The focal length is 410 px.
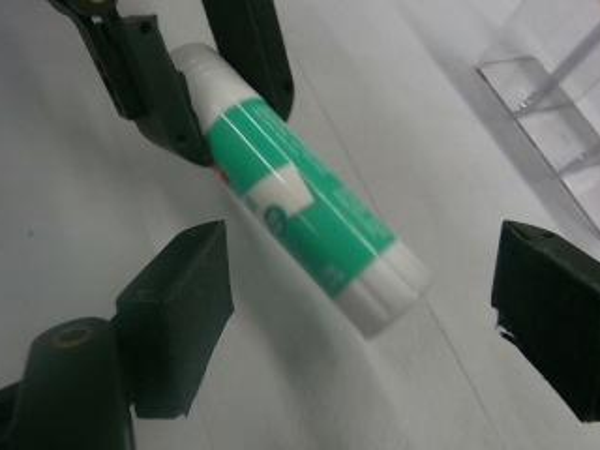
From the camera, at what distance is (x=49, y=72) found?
0.569 ft

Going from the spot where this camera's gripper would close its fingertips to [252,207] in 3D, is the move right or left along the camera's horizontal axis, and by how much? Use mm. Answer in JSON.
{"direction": "left", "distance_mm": 29}

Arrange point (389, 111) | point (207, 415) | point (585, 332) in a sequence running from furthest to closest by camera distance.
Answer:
point (389, 111) > point (207, 415) > point (585, 332)

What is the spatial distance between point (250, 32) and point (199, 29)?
4.11 inches

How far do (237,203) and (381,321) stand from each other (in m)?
0.083

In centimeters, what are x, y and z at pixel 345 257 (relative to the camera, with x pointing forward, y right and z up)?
(10.3, 1.2, -0.8)

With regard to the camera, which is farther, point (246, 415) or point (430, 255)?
point (430, 255)

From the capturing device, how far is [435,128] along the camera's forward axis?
210 millimetres

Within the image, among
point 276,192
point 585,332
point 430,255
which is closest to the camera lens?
point 585,332

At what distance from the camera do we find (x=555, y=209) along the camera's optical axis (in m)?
0.202

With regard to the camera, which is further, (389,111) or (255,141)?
(389,111)

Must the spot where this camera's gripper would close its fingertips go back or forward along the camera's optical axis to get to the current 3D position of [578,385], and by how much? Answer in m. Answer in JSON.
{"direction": "back", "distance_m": 0.041}

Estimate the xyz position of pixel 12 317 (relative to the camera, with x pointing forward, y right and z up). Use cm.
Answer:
(13.0, -8.8, -2.9)

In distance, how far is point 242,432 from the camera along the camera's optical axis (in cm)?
12.8

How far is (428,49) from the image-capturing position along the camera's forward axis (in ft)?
0.788

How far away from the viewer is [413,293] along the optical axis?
0.335 feet

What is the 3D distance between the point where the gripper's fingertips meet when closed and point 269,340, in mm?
53

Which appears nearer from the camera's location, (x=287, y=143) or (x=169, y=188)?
(x=287, y=143)

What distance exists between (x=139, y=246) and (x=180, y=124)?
0.191ft

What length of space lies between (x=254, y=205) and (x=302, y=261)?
20 mm

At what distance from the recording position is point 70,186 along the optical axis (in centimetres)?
15.3

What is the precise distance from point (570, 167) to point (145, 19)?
210mm

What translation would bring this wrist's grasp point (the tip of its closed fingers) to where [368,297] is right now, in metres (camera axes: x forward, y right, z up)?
(-0.009, 0.001, -0.012)

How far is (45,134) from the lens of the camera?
0.526 ft

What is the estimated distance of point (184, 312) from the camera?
0.073 metres

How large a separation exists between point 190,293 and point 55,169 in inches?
4.37

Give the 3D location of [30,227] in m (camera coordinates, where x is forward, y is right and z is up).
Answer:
(0.143, -0.091, -0.001)
